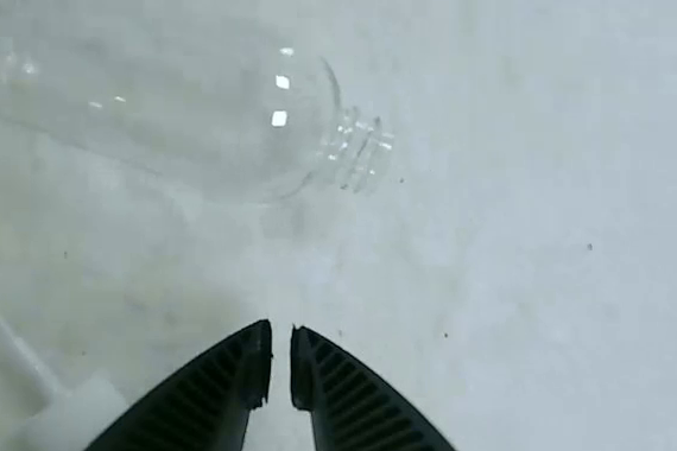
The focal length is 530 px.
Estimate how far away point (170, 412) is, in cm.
10.3
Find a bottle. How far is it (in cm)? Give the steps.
Pixel: (229, 112)
Edge pixels: (129, 163), (178, 24)
Apparent span = √((178 - 129)² + (163 - 24)²) = 147 px
Real span ≈ 4.3 cm
Distance = focal length · real span / apparent span = 530 · 4.3 / 147 = 15.5 cm
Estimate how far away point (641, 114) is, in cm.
17.4
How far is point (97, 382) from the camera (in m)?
0.15
